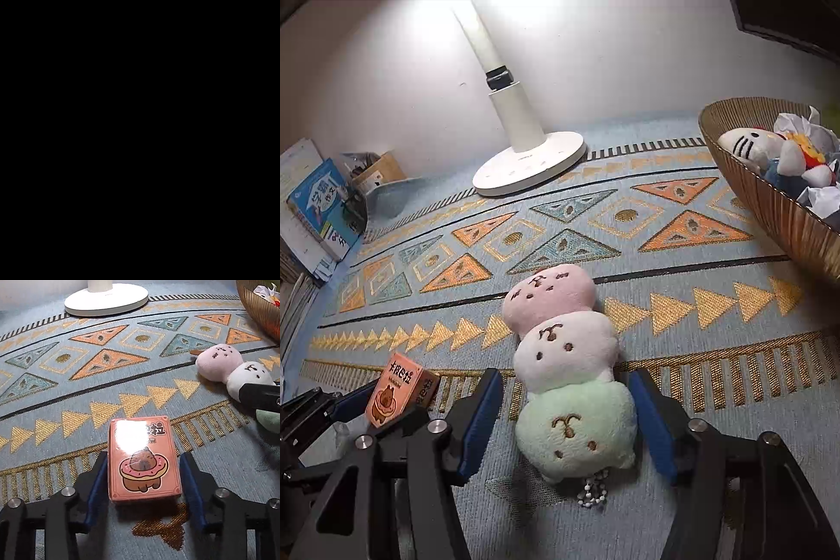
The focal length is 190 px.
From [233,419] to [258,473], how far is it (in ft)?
0.168

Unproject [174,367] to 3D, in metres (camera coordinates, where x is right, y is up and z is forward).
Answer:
(0.035, 0.052, 0.181)

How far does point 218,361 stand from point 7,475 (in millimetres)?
203

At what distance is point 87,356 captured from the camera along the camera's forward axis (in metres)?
0.195

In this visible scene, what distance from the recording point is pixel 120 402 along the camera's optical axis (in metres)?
0.157

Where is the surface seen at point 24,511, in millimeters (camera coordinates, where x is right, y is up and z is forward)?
(-52, -42, 65)

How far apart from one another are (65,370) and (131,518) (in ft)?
0.507

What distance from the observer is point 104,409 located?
15.3 centimetres

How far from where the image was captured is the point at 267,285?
25.8cm

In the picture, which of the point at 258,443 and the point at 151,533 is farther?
the point at 258,443

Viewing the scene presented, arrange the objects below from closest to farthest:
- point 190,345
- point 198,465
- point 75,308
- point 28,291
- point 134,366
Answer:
point 198,465
point 134,366
point 190,345
point 75,308
point 28,291

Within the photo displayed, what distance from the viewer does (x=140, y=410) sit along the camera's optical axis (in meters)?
0.152

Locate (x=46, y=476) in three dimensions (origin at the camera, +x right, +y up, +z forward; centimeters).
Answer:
(-6.7, -4.1, 11.9)

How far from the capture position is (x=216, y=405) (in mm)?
154

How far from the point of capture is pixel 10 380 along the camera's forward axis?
17.7 centimetres

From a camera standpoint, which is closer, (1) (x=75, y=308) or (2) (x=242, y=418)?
(2) (x=242, y=418)

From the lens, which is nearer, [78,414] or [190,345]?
[78,414]

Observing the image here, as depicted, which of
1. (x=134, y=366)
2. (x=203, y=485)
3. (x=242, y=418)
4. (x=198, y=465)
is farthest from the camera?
(x=134, y=366)

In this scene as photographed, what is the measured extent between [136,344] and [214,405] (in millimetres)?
114

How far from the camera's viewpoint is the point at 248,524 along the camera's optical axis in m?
0.064

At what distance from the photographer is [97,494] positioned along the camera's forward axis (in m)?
0.086

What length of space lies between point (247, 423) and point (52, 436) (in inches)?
6.39

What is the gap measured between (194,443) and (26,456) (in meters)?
0.131
